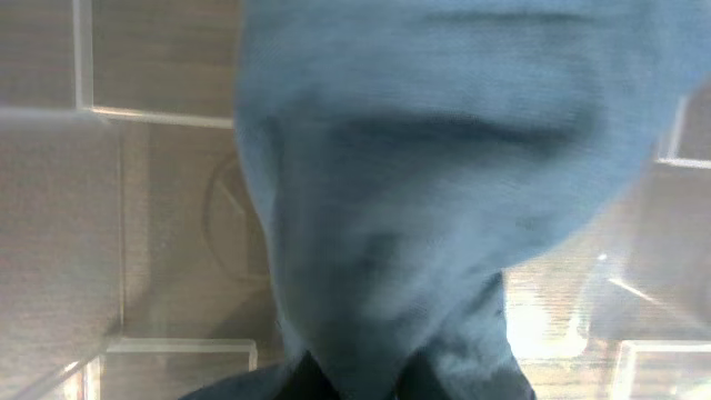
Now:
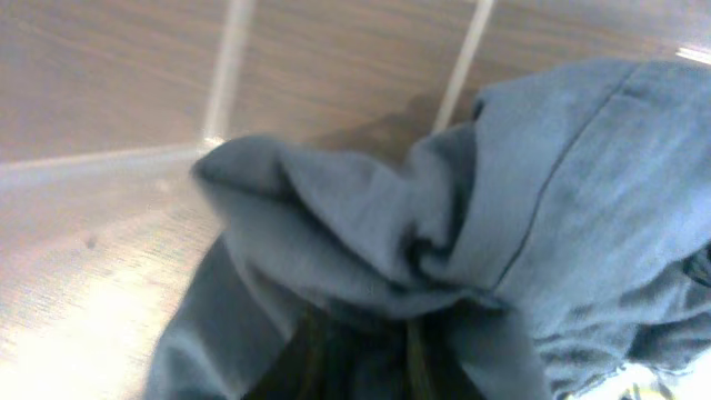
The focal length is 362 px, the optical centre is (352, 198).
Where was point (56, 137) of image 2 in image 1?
out of view
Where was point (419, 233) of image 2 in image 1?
[265, 115]
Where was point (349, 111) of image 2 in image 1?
[197, 64]
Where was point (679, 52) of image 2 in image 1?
out of view
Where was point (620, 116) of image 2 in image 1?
[366, 23]
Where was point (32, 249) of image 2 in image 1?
out of view
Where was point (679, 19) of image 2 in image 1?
out of view
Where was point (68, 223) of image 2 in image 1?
out of view
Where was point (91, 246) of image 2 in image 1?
out of view
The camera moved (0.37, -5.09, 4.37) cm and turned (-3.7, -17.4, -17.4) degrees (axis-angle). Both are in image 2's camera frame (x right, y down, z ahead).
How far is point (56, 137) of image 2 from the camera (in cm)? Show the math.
Match in image 1: out of view, so can't triangulate
Estimated depth ≈ 15.2 cm
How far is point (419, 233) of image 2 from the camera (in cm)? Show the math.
Match in image 1: (265, 115)
Lens distortion: small
With the camera's turn undone = (265, 115) rotated by (3.7, 17.4, 17.4) degrees = (407, 86)
Shift in y = 86 - 233 = -147 px
Pixels from centre = 86 - 198 = -112 px
Depth = (focal length * move down - pixels from centre * move ahead) / shift = (362 * (-5.09) - (-112) * 4.37) / (-147) = (-1842.58 - (-489.44)) / (-147) = -1353.14 / (-147) = 9.2 cm
